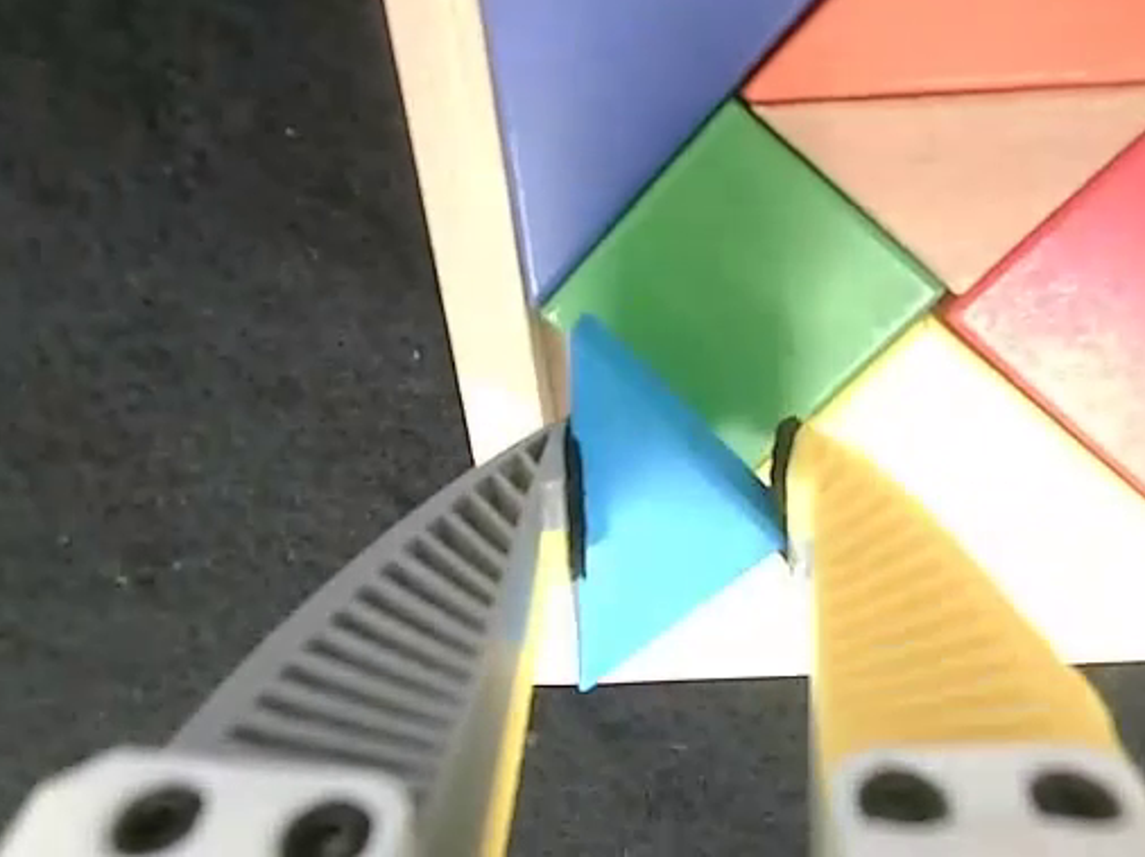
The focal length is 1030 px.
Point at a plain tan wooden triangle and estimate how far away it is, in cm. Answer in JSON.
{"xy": [983, 168], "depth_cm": 12.6}
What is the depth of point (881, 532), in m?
0.11
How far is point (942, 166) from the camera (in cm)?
12.6
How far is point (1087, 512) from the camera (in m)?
0.15
